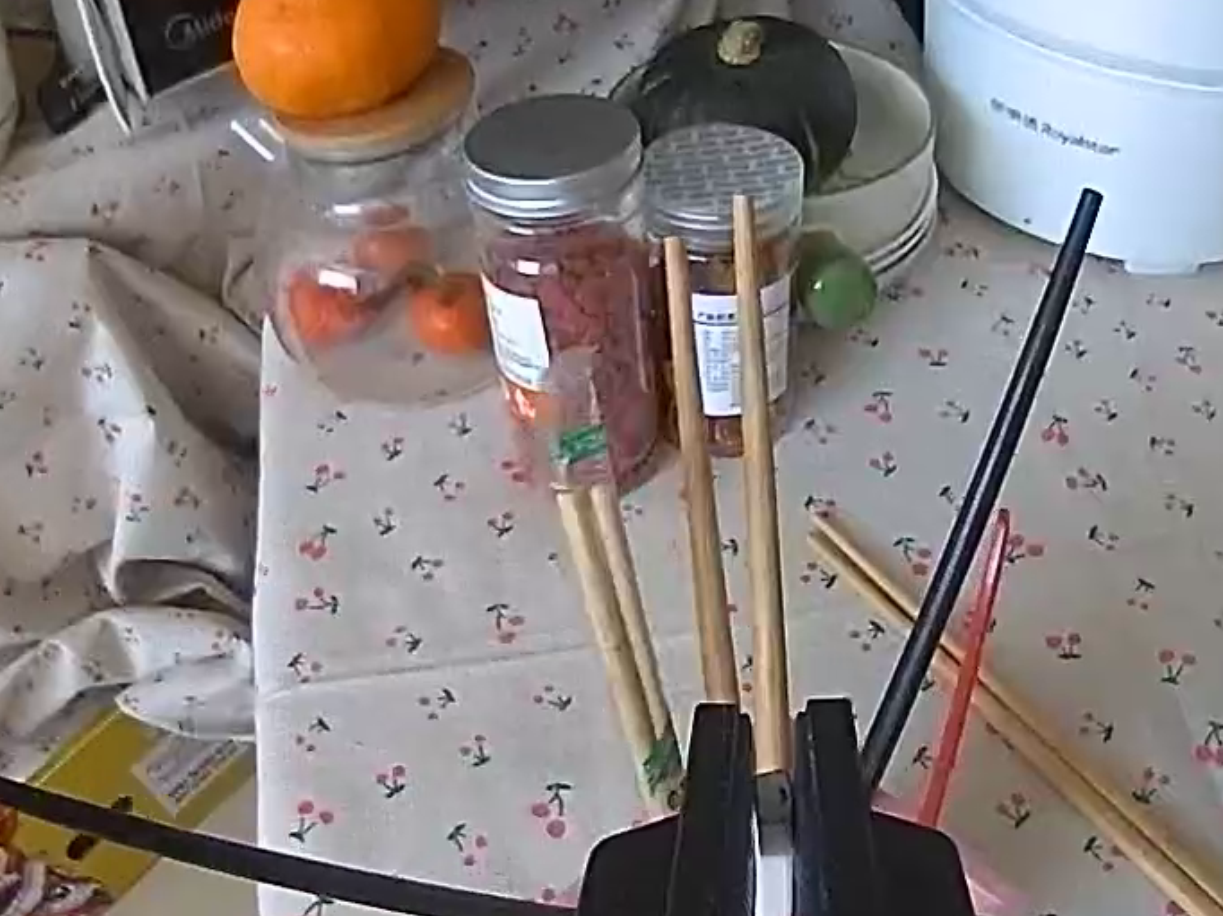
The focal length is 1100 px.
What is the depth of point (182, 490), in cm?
52.4
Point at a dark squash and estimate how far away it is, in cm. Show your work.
Position in the image: (782, 77)
Endpoints: (649, 60), (855, 121)
Span in pixels = √((855 - 649)² + (121 - 60)²) = 215 px
Real span ≈ 9.7 cm
Distance from the camera = focal length × real span / span in pixels = 1100 × 9.7 / 215 = 49.6 cm
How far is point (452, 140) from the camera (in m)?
0.410
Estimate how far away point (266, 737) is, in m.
0.349
